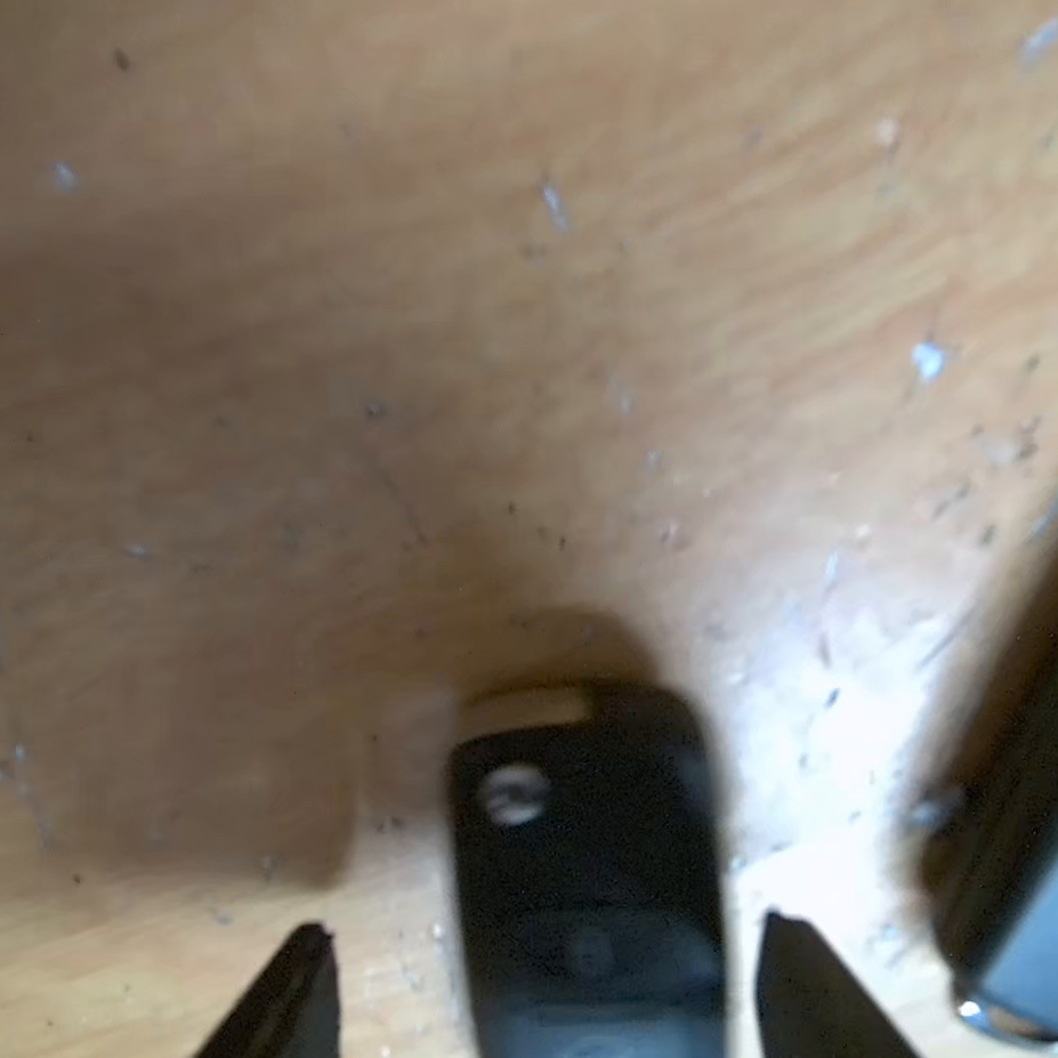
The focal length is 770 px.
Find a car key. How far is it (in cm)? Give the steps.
Pixel: (589, 898)
Edges: (461, 942), (722, 921)
Span in pixels = √((722 - 461)² + (942 - 921)²) = 262 px
True span ≈ 2.9 cm
Distance = focal length · true span / span in pixels = 770 · 2.9 / 262 = 8.5 cm
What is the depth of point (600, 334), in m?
0.086
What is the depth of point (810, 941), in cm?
8.1
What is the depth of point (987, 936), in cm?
9.6
